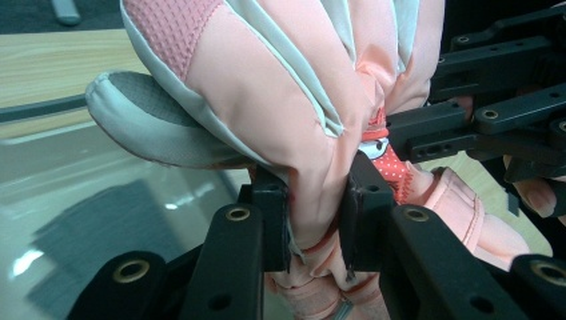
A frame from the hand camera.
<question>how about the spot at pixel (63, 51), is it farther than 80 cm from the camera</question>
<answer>no</answer>
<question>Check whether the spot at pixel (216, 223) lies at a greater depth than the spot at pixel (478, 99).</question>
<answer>no</answer>
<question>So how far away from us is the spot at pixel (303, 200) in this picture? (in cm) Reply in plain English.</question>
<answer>In this image, the depth of the spot at pixel (303, 200) is roughly 8.6 cm.</answer>
